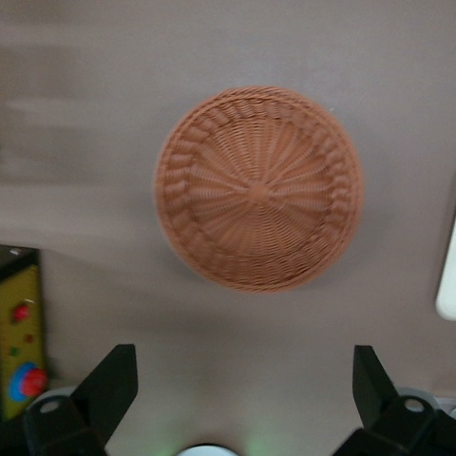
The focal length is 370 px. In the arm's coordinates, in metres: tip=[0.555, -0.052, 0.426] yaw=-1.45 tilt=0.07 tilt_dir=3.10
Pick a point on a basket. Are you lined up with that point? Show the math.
Basket: at (258, 186)
Going straight down, the gripper lands at: (268, 205)
Gap right in the image ≈ -0.015 m
Gap up in the image ≈ 0.029 m
Image right, in the arm's axes = (cos(yaw), sin(yaw)) = (cos(-1.45), sin(-1.45)) = (0.121, -0.993)
Image up, in the arm's axes = (-sin(yaw), cos(yaw)) = (0.993, 0.121)
Move = gap right × image right + gap up × image up = -0.015 × (0.121, -0.993) + 0.029 × (0.993, 0.121) = (0.027, 0.018) m
Target = tip + move = (0.555, -0.052) + (0.027, 0.018) = (0.582, -0.034) m
Length of the move = √(0.027² + 0.018²) = 0.032 m
Lined up (within 0.02 m)? 0.032 ≥ 0.02, so no
